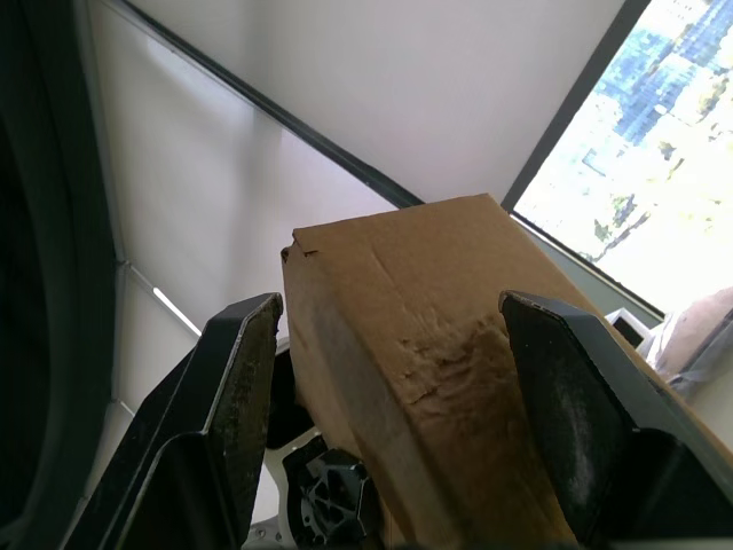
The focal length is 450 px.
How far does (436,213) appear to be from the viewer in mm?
132

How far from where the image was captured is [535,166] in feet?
2.075

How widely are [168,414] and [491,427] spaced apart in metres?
0.061

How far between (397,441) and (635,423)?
4.9cm

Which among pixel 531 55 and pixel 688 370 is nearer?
pixel 688 370

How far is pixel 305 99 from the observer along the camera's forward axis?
2.657ft

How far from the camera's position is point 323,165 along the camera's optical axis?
0.855m

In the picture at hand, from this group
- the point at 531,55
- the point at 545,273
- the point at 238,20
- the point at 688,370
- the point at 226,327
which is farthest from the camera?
the point at 238,20

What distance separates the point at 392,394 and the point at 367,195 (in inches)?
29.96

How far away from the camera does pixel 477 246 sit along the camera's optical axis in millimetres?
126

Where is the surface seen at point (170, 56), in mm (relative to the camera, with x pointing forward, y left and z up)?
(924, 399, 446)

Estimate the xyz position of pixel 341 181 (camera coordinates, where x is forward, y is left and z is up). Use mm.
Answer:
(850, 40, 170)

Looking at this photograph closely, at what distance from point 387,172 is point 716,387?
56.4 cm

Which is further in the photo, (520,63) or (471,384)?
(520,63)

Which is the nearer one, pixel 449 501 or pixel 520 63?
pixel 449 501

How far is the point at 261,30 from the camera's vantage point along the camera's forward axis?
0.792 meters

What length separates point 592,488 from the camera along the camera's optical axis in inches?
2.67

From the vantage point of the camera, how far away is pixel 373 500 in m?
0.114

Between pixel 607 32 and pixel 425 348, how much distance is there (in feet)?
1.848

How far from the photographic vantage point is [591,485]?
0.068 m

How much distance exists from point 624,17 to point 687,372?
38.1 cm

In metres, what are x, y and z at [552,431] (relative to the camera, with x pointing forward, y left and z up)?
(0.079, -0.034, -0.028)

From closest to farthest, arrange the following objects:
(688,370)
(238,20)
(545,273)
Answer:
1. (545,273)
2. (688,370)
3. (238,20)
